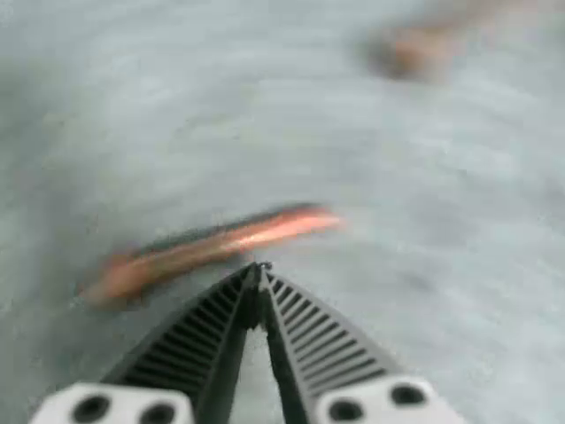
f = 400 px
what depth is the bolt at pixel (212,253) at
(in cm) 13.4 centimeters.
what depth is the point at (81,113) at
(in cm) 14.3 centimeters.
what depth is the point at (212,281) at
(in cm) 13.5 centimeters.
